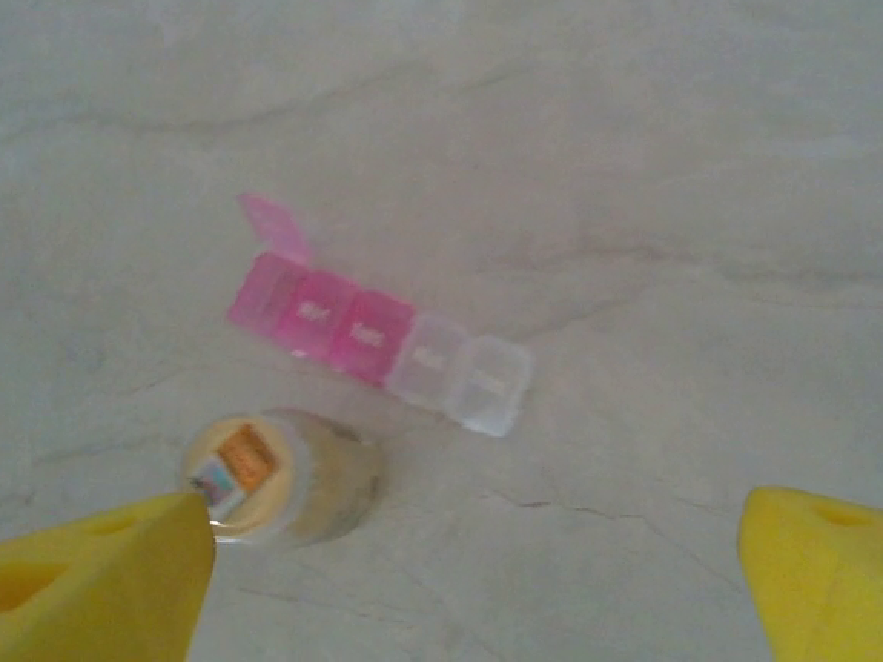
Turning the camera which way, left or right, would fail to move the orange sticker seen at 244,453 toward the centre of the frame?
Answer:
Right.
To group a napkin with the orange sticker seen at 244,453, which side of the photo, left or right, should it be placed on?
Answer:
Left.
